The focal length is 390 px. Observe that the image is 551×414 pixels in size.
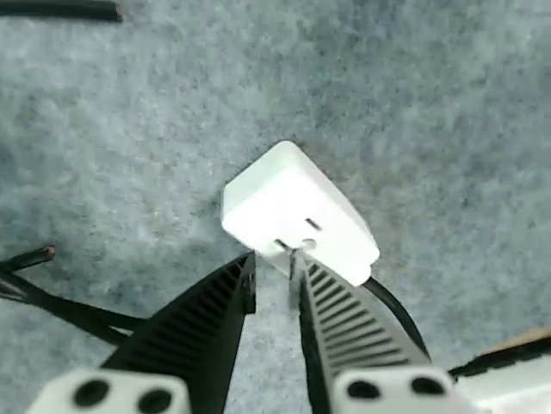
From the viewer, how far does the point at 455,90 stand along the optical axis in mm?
117

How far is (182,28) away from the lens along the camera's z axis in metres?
0.099

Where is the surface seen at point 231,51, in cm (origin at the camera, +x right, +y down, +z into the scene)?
(-1.2, -4.2, 10.3)

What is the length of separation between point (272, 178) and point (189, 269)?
56 millimetres

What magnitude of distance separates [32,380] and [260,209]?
5.36 inches

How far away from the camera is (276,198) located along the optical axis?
111mm

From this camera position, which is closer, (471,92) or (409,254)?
(471,92)

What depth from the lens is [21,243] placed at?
0.421ft

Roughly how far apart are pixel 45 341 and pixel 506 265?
19.1 centimetres

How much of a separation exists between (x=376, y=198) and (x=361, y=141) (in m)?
0.024

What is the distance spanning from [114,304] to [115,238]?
0.104 ft

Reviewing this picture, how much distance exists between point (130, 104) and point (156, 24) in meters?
0.023

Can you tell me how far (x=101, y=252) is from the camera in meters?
0.134

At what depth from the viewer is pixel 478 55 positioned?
0.112 m

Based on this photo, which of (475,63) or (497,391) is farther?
(497,391)

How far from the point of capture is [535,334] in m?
0.196

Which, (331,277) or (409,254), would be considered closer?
(331,277)

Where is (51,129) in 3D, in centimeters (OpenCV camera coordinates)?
(-6.2, -2.2, 10.9)

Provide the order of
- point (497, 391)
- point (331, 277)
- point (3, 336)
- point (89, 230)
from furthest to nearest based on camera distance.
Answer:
1. point (497, 391)
2. point (3, 336)
3. point (89, 230)
4. point (331, 277)

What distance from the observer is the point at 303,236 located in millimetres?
120

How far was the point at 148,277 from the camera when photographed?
14.3 cm

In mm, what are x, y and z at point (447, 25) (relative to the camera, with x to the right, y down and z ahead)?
(47, -50, 107)

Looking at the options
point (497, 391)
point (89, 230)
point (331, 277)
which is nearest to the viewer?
point (331, 277)
